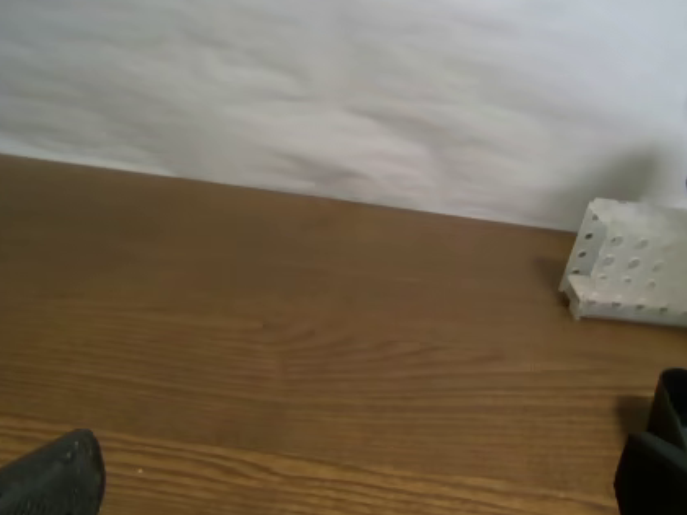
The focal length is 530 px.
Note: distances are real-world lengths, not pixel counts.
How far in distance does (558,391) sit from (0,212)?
1.790 feet

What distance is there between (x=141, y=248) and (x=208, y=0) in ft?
0.885

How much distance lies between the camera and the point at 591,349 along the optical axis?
43.0 cm

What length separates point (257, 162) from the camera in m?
0.636

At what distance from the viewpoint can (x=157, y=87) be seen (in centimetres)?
60.7

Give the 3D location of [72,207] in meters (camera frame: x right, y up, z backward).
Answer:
(-0.283, 0.052, -0.560)

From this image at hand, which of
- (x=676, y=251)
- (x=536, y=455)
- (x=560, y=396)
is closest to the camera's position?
(x=536, y=455)

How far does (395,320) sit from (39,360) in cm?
26.2

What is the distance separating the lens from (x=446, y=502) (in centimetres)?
29.0

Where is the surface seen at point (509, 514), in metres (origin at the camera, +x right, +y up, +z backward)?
(0.092, -0.142, -0.286)

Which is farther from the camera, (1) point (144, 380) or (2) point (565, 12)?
(2) point (565, 12)

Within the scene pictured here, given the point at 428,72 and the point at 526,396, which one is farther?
the point at 428,72

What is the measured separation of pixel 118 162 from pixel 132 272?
0.252m

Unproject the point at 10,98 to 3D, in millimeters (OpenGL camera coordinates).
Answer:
(-394, 188, -635)

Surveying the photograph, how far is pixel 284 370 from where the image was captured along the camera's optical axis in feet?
1.222

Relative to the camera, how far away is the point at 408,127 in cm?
59.6

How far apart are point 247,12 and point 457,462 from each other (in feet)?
1.582

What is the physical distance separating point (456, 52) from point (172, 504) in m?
0.489

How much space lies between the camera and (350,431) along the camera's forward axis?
1.082 ft

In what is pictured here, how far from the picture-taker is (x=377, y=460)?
31.1 cm

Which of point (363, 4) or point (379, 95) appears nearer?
point (363, 4)

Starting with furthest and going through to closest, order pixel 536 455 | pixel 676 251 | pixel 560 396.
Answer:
pixel 676 251
pixel 560 396
pixel 536 455

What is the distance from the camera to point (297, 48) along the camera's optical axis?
22.42 inches
